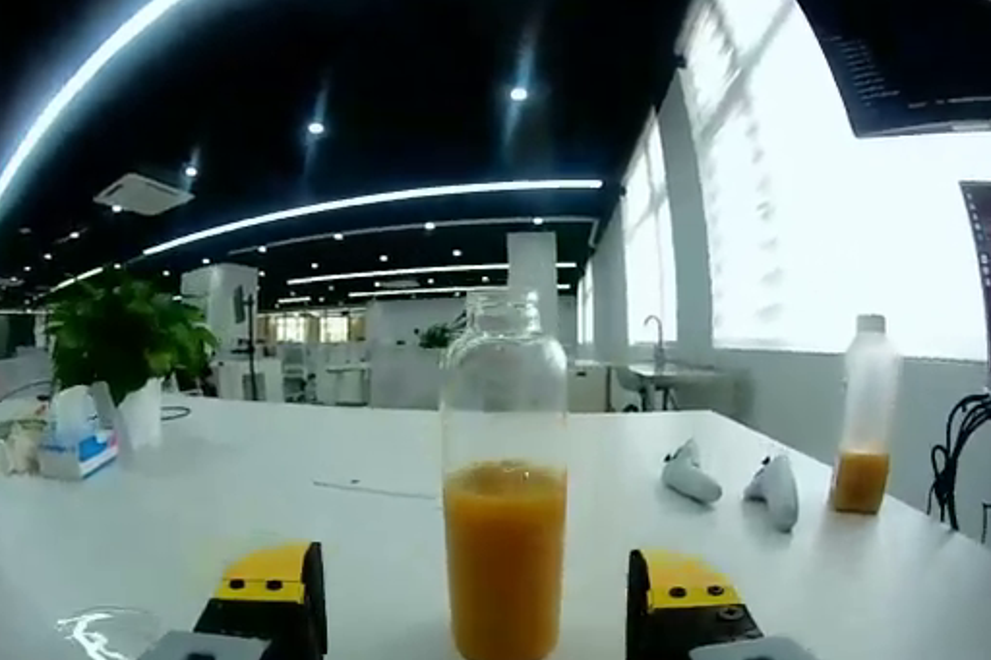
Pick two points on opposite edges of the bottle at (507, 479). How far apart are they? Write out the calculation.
Real size ≈ 6.0 cm
Edges: (444, 479), (566, 479)
Apparent size = 566 - 444 = 122 px
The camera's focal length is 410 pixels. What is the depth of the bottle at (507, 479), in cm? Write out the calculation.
Depth = focal length × real size / apparent size = 410 × 6.0 / 122 = 20.2 cm
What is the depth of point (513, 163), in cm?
404.4
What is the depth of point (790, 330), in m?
1.241
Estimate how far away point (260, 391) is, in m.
4.044
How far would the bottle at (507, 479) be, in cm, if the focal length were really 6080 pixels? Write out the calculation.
Depth = focal length × real size / apparent size = 6080 × 6.0 / 122 = 299.0 cm
